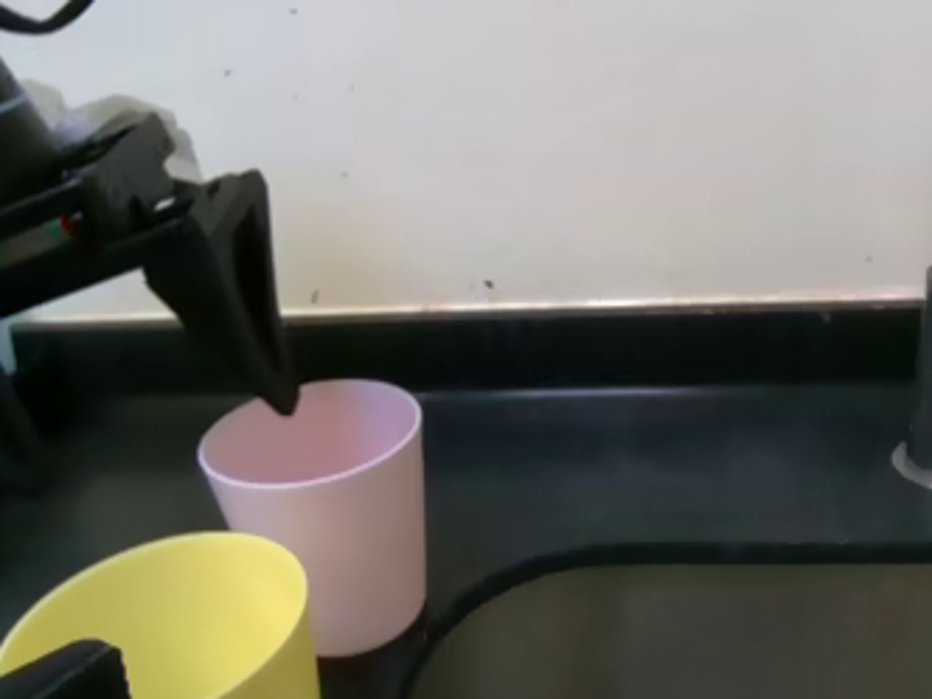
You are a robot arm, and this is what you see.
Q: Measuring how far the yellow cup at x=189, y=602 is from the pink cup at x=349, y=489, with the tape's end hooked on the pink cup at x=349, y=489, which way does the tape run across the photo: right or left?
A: left
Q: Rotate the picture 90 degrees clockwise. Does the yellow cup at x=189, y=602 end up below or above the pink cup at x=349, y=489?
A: above
